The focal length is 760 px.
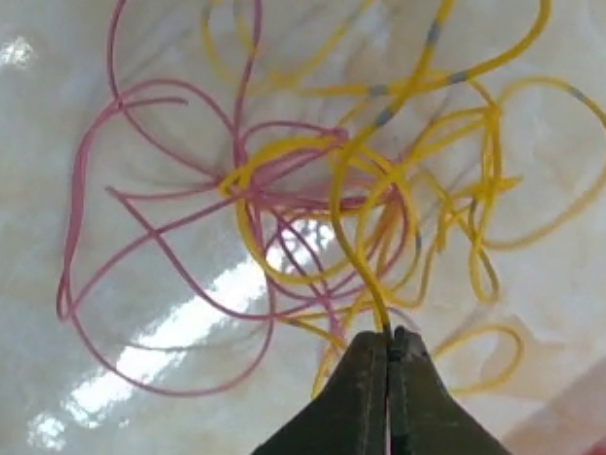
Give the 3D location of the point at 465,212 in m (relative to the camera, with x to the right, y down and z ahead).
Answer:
(0.049, -0.004, 0.228)

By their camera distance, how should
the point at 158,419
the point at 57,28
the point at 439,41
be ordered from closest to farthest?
the point at 57,28, the point at 439,41, the point at 158,419

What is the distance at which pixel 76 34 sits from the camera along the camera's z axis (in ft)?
0.604

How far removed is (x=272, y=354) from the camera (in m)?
0.229

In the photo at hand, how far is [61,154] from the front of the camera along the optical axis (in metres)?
0.193

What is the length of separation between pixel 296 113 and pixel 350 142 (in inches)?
0.69

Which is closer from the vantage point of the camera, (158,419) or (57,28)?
(57,28)

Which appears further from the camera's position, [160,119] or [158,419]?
[158,419]

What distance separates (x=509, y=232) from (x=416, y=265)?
3.2 cm

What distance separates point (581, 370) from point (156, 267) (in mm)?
156

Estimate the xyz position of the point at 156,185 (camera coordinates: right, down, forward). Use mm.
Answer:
(-37, -11, 202)

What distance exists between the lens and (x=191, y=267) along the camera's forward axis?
21.3cm

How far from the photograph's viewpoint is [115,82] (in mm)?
190

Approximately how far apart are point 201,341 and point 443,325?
0.252ft

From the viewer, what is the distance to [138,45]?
0.188m

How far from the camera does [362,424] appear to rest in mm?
96

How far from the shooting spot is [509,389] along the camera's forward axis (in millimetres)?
259

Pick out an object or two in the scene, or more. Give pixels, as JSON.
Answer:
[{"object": "yellow-orange cable", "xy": [482, 129]}, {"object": "red cable", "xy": [142, 253]}]
